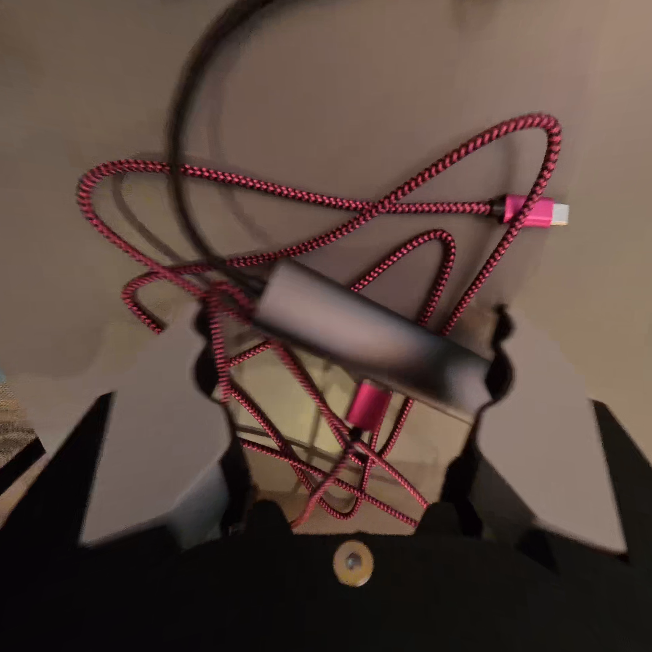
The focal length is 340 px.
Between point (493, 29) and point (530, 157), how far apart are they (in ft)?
0.131

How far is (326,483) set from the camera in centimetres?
17.6

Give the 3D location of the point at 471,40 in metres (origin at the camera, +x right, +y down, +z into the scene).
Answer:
(0.045, -0.088, 0.102)

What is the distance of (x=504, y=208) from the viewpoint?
0.381ft

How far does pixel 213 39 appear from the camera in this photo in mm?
109

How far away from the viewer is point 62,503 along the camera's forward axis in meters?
0.064

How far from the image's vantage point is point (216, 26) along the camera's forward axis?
0.349 feet

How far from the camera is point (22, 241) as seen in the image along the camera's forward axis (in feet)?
0.472

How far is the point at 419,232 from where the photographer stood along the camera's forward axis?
0.425 feet

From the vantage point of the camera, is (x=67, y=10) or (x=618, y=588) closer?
(x=618, y=588)

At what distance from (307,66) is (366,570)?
13.3 cm

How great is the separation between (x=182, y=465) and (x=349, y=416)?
0.092 m

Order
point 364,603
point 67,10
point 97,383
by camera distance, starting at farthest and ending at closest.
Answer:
1. point 97,383
2. point 67,10
3. point 364,603

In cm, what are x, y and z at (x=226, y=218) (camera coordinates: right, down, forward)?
(-3.7, -4.1, 13.3)

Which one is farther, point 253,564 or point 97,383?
point 97,383

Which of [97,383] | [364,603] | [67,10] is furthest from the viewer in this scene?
[97,383]

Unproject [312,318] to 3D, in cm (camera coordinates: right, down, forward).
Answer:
(-0.4, -0.2, 11.8)

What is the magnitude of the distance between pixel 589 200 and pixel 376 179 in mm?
80

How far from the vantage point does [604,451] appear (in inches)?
2.59

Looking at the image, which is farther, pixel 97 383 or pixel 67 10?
pixel 97 383

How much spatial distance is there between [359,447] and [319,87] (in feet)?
0.522

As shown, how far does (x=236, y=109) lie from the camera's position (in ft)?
0.384

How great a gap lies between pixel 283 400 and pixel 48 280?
111 millimetres
